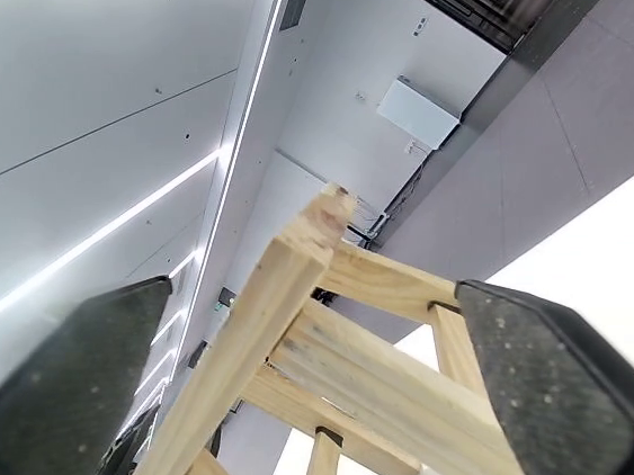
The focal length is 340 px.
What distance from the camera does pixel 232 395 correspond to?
0.400 feet

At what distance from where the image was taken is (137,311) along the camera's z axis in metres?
0.087

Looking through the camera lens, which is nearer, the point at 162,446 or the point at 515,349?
the point at 515,349

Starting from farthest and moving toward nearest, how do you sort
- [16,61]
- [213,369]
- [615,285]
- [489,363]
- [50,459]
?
[16,61], [615,285], [213,369], [489,363], [50,459]

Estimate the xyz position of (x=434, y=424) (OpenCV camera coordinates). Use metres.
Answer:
(0.044, 0.071, 0.124)

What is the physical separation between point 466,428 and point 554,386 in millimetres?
74

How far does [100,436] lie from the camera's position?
2.82 inches

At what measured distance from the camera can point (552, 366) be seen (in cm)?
6.4

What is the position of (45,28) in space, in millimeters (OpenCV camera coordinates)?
(-1015, -780, 1321)

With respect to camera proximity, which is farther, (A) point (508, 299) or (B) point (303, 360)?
(B) point (303, 360)

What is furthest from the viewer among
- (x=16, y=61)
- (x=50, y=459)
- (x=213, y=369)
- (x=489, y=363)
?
(x=16, y=61)

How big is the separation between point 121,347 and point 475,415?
120 millimetres

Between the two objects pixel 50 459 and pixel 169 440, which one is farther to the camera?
pixel 169 440

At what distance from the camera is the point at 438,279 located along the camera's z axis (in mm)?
203

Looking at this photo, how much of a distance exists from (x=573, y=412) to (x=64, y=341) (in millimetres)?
96

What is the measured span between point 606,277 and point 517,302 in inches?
10.61

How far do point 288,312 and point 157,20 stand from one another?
2146mm

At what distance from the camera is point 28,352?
6.2 cm

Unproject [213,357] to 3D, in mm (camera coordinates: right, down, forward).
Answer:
(-36, 42, 115)

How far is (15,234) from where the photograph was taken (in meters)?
1.645

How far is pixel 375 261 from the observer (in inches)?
7.86

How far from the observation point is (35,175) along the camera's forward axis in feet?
5.258

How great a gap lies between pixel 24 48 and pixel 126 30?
19.25 inches
